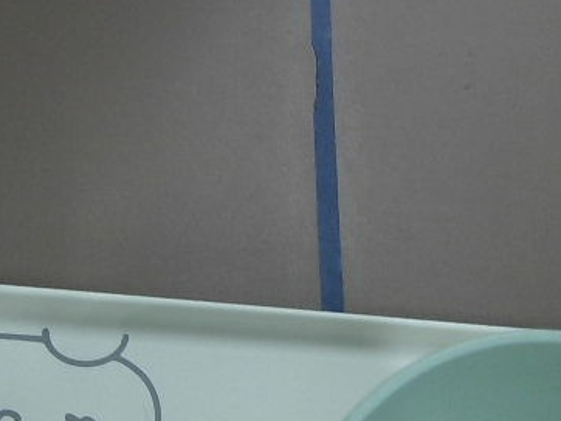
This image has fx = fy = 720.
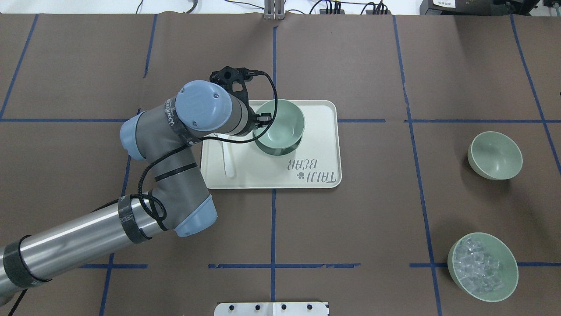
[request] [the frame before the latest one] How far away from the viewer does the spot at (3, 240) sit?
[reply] 26.6 centimetres from the camera.
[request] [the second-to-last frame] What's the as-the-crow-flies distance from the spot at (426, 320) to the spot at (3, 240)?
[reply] 17.4 centimetres
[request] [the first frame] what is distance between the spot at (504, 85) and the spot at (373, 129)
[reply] I get 7.9 centimetres.
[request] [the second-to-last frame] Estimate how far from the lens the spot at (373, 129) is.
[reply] About 33.6 centimetres from the camera.
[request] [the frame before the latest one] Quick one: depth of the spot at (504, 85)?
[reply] Roughly 37.0 centimetres.
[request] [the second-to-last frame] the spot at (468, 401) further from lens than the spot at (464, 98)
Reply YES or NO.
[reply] NO
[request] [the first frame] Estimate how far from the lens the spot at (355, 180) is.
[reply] It's about 32.3 centimetres away.
